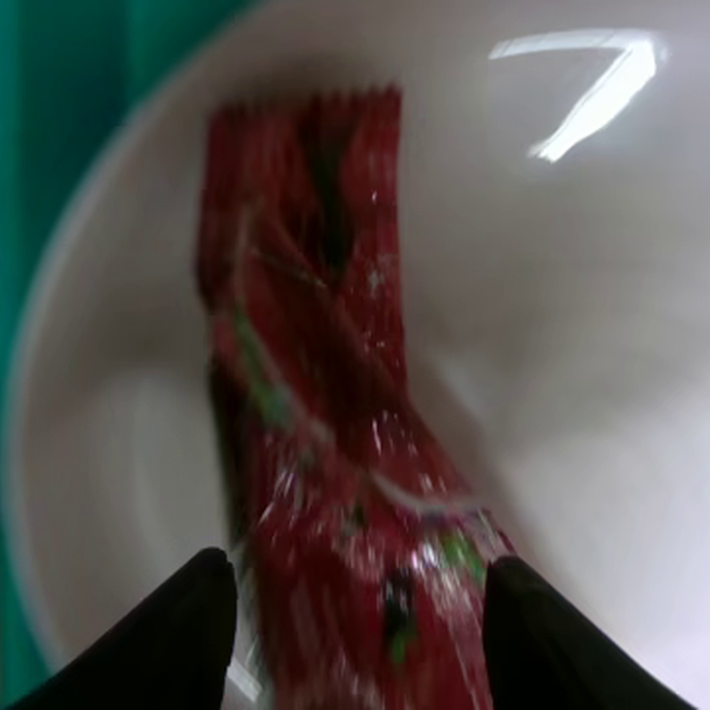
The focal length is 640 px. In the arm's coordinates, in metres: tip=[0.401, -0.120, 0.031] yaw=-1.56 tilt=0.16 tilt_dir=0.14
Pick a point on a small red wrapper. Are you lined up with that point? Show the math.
Small red wrapper: at (371, 539)
Going straight down, the gripper lands at: (358, 545)
Gap right in the image ~ 0.002 m
Gap up in the image ~ 0.001 m
Image right, in the arm's axes = (cos(yaw), sin(yaw)) = (cos(-1.56), sin(-1.56)) = (0.011, -1.000)
Image up, in the arm's axes = (-sin(yaw), cos(yaw)) = (1.000, 0.011)
Move = gap right * image right + gap up * image up = 0.002 * (0.011, -1.000) + 0.001 * (1.000, 0.011) = (0.001, -0.002) m
New position = tip + move = (0.401, -0.120) + (0.001, -0.002) = (0.402, -0.122) m
Length of the move = sqrt(0.001**2 + (-0.002)**2) = 0.002 m
Lined up (within 0.02 m)? 0.002 < 0.02, so yes
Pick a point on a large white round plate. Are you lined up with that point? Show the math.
Large white round plate: at (697, 213)
Going straight down, the gripper lands at: (358, 545)
Gap right in the image ~ 0.054 m
Gap up in the image ~ 0.053 m
Image right, in the arm's axes = (cos(yaw), sin(yaw)) = (cos(-1.56), sin(-1.56)) = (0.011, -1.000)
Image up, in the arm's axes = (-sin(yaw), cos(yaw)) = (1.000, 0.011)
Move = gap right * image right + gap up * image up = 0.054 * (0.011, -1.000) + 0.053 * (1.000, 0.011) = (0.054, -0.053) m
New position = tip + move = (0.401, -0.120) + (0.054, -0.053) = (0.455, -0.173) m
Length of the move = sqrt(0.054**2 + (-0.053)**2) = 0.076 m
Lined up (within 0.02 m)? 0.076 >= 0.02, so no
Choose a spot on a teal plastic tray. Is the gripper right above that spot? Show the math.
Teal plastic tray: at (73, 58)
Going straight down, the gripper lands at: (358, 545)
Gap right in the image ~ -0.046 m
Gap up in the image ~ 0.076 m
Image right, in the arm's axes = (cos(yaw), sin(yaw)) = (cos(-1.56), sin(-1.56)) = (0.011, -1.000)
Image up, in the arm's axes = (-sin(yaw), cos(yaw)) = (1.000, 0.011)
Move = gap right * image right + gap up * image up = -0.046 * (0.011, -1.000) + 0.076 * (1.000, 0.011) = (0.075, 0.047) m
New position = tip + move = (0.401, -0.120) + (0.075, 0.047) = (0.476, -0.073) m
Length of the move = sqrt(0.075**2 + 0.047**2) = 0.089 m
Lined up (within 0.02 m)? 0.089 >= 0.02, so no
